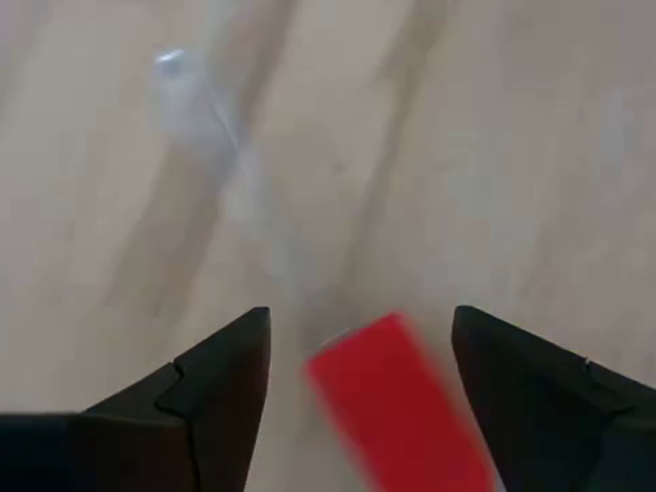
### Along the viewing direction, how far away is the spot at <211, 267>?
1. 1.1 inches
2. 5.5 inches
3. 1.9 inches
4. 3.2 inches
2

### Determine whether the spot at <548, 316> is positioned at a distance of less than 6 inches from the camera.
1. Yes
2. No
1

### How far is the spot at <207, 245> from where the picture was taken?
1. 2.5 inches
2. 12.2 inches
3. 5.6 inches
4. 1.2 inches
3

### How much distance separates the camera from the spot at <602, 96>?
1. 2.3 inches
2. 5.1 inches
2

### What is the direct line distance between the spot at <197, 438> and the spot at <317, 182>?
1. 3.7 inches
2. 6.5 inches
3. 11.5 inches
1

### distance camera the spot at <197, 438>
1. 2.3 inches
2. 1.2 inches
1

### How far is it from the spot at <207, 245> over to the spot at <440, 387>?
1. 5.8 inches
2. 3.3 inches
2

### At what distance from the camera does the spot at <317, 182> appear?
1. 5.5 inches
2. 9.5 inches
1

